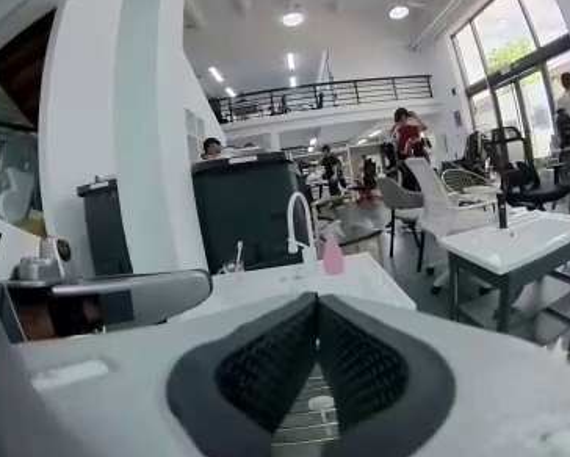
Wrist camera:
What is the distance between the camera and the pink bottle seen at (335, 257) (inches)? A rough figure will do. 38
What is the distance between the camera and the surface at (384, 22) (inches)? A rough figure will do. 198
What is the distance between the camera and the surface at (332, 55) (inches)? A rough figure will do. 217
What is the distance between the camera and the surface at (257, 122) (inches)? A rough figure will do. 243
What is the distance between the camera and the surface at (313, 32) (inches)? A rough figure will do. 209
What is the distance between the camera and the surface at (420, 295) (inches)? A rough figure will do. 58
